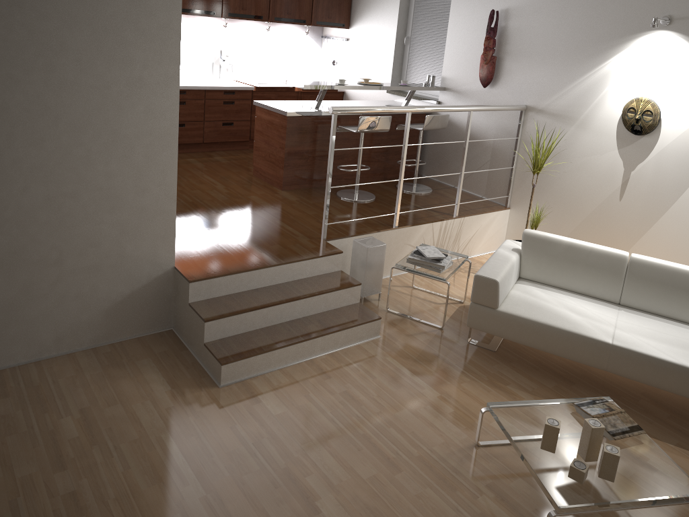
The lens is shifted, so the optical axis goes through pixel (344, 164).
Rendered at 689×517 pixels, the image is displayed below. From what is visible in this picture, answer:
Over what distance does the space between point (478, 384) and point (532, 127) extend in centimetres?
284

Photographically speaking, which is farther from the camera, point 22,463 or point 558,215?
point 558,215

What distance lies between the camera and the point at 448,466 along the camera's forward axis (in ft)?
9.71

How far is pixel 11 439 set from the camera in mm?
2868

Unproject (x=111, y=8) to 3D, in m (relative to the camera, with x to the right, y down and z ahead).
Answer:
(-1.30, -0.87, 3.28)

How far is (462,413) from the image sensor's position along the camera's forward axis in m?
3.39

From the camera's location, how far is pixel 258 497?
2664 mm

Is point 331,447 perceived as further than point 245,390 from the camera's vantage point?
No

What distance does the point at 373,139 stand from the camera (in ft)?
20.9

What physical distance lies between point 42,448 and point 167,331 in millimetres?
1177

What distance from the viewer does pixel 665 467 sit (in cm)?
273

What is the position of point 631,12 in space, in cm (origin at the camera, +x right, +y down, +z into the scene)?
(237, -125, 486)

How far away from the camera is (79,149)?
3.36 meters

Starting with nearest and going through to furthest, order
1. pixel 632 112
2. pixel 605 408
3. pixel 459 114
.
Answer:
pixel 605 408
pixel 632 112
pixel 459 114

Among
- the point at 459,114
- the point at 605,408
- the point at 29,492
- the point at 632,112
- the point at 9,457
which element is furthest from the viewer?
the point at 459,114

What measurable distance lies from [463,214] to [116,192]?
3.26m

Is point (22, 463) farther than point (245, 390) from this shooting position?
No

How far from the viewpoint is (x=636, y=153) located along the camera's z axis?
4.91m

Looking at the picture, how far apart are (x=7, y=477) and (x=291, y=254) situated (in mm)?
2122

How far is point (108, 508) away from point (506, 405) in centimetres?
196

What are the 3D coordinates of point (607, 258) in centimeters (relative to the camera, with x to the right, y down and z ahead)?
(185, 66, 413)

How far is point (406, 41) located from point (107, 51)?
4.52 meters

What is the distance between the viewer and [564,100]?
541cm
